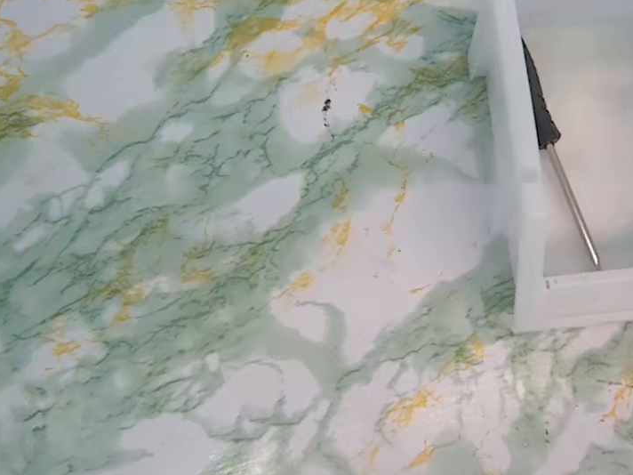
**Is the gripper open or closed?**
No gripper can be seen in the photo, so I can't tell.

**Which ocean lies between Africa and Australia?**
The Indian Ocean lies between them.

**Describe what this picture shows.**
A screwdriver with a dark handle lies inside a white container, which sits at the right on a marble-patterned surface.

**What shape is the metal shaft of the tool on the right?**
It is long, thin and straight.

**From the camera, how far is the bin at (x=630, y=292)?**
260 millimeters

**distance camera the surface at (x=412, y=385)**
303 millimeters

